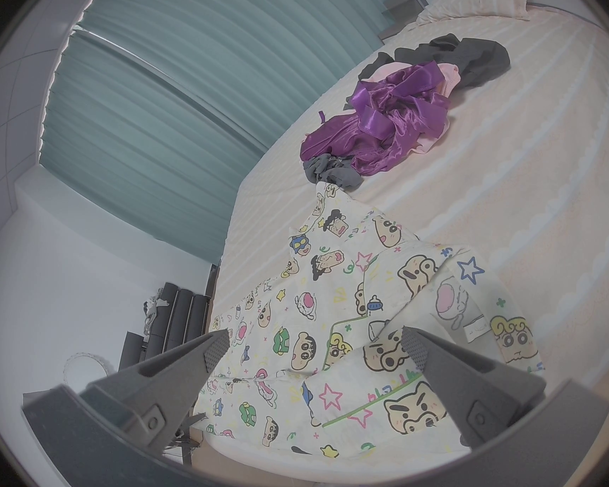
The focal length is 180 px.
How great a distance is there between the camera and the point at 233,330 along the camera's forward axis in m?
0.417

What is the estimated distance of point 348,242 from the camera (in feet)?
0.813

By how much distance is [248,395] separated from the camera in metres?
0.251

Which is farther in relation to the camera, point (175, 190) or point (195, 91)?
point (175, 190)

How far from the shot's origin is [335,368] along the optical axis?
0.519 feet

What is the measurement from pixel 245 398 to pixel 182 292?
2001 mm

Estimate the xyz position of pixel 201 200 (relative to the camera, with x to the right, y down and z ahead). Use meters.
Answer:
(-1.042, -0.432, 1.689)

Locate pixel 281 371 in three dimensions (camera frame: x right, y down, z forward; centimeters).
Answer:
(-3.6, 19.3, 24.1)

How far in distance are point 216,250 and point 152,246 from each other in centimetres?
77.9

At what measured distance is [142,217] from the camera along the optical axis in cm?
161.4

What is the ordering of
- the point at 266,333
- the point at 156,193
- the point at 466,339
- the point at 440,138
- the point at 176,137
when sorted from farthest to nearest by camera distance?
the point at 156,193 → the point at 176,137 → the point at 266,333 → the point at 440,138 → the point at 466,339

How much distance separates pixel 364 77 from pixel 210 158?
4.897ft

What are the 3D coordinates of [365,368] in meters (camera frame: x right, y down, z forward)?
(0.054, 0.112, 0.139)

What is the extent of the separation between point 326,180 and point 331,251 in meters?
0.146

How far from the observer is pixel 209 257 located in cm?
221.2

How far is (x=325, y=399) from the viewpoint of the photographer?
5.77 inches

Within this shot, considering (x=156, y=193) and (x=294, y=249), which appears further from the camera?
(x=156, y=193)

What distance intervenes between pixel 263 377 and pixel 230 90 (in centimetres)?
165.8

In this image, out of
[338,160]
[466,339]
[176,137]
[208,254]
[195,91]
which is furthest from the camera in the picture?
[208,254]

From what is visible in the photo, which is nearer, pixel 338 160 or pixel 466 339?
pixel 466 339

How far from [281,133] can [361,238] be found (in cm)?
146.2

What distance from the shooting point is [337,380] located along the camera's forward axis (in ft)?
0.492

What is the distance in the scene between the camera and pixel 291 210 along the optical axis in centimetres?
47.2
